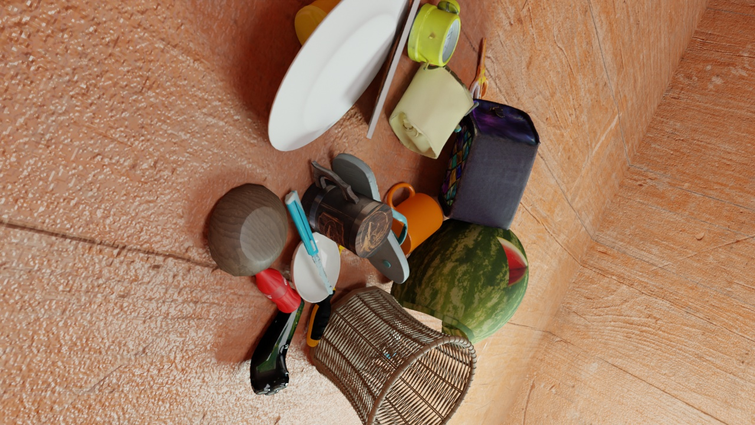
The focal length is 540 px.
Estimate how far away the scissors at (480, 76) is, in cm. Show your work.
Opposite edges: (486, 40), (472, 96)
Real size across the view ≈ 10.9 cm
Size in the image = √((486 − 472)² + (96 − 40)²) = 58 px
Depth = focal length × real size ÷ size in the image = 540 × 10.9 ÷ 58 = 101.5 cm
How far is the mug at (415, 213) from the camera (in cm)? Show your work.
Opposite edges: (395, 183), (425, 240)
Real size across the view ≈ 11.2 cm
Size in the image = √((425 − 395)² + (240 − 183)²) = 64 px
Depth = focal length × real size ÷ size in the image = 540 × 11.2 ÷ 64 = 94.5 cm
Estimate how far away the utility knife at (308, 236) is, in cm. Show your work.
Opposite edges: (289, 191), (329, 295)
Real size across the view ≈ 15.7 cm
Size in the image = √((329 − 289)² + (295 − 191)²) = 111 px
Depth = focal length × real size ÷ size in the image = 540 × 15.7 ÷ 111 = 76.4 cm
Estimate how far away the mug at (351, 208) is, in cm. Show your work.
Opposite edges: (305, 191), (386, 237)
Real size across the view ≈ 12.9 cm
Size in the image = √((386 − 305)² + (237 − 191)²) = 93 px
Depth = focal length × real size ÷ size in the image = 540 × 12.9 ÷ 93 = 74.9 cm
